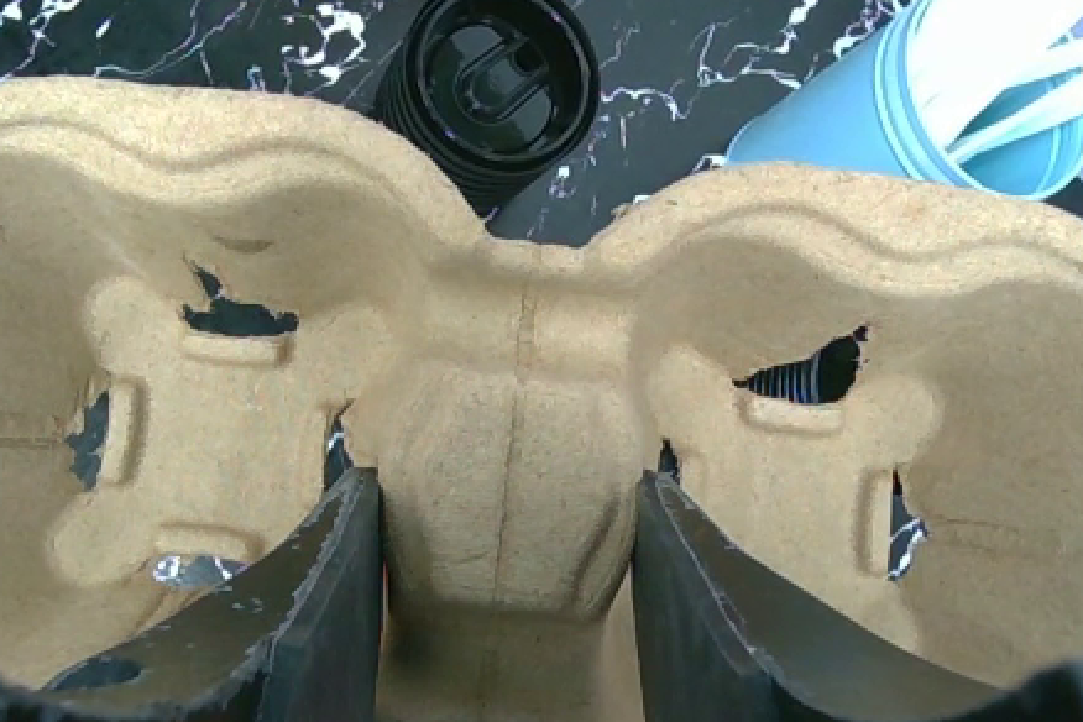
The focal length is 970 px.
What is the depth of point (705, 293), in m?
0.155
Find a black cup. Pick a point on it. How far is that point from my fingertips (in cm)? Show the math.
Where the fingertips would meet: at (510, 490), depth: about 14.9 cm
Black cup: at (493, 80), depth: about 44.0 cm
Ahead = object depth - fingertip depth = 44.0 - 14.9 = 29.1 cm
Right of the fingertips: about -1.1 cm
Down from the fingertips: about -14.8 cm
Distance = sqrt(ahead^2 + right^2 + down^2) = sqrt(29.1^2 + (-1.1)^2 + (-14.8)^2) = 32.7 cm
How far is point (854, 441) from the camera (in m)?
0.180
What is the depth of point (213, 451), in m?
0.176
